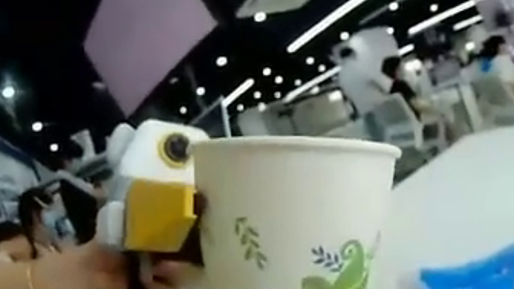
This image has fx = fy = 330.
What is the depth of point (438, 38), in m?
2.998
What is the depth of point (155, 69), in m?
0.772
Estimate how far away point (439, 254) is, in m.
0.444
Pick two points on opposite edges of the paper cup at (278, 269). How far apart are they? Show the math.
Physical size ≈ 4.8 cm
Edges: (205, 269), (370, 269)
Size in pixels = 370 - 205 = 165 px
